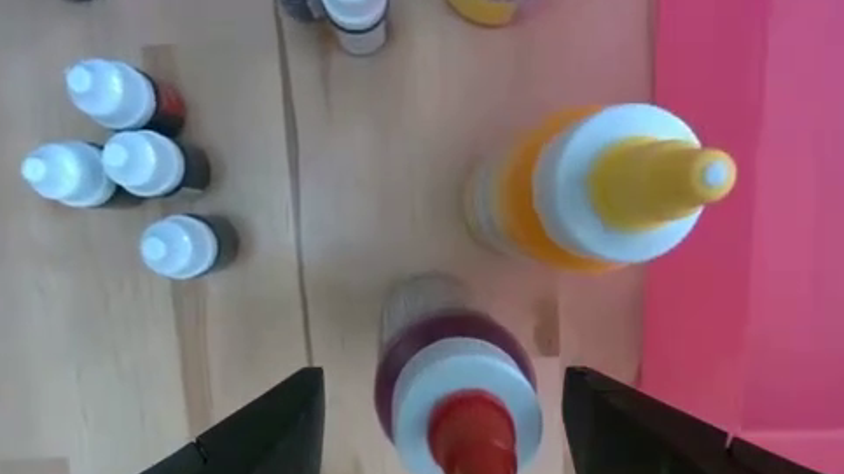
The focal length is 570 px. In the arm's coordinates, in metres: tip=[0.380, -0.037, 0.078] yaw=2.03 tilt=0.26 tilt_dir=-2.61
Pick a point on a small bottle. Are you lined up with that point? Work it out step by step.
Small bottle: at (128, 102)
Spot straight below the gripper: (457, 400)
Gap right in the image ≈ -0.083 m
Gap up in the image ≈ 0.067 m
Image right, in the arm's axes = (cos(yaw), sin(yaw)) = (cos(2.03), sin(2.03)) = (-0.443, 0.896)
Image up, in the arm's axes = (-sin(yaw), cos(yaw)) = (-0.896, -0.443)
Move = gap right * image right + gap up * image up = -0.083 * (-0.443, 0.896) + 0.067 * (-0.896, -0.443) = (-0.023, -0.104) m
Goal = tip + move = (0.380, -0.037) + (-0.023, -0.104) = (0.357, -0.141) m
Distance to move = sqrt((-0.023)^2 + (-0.104)^2) = 0.107 m
Lined up (within 0.02 m)? 0.107 >= 0.02, so no
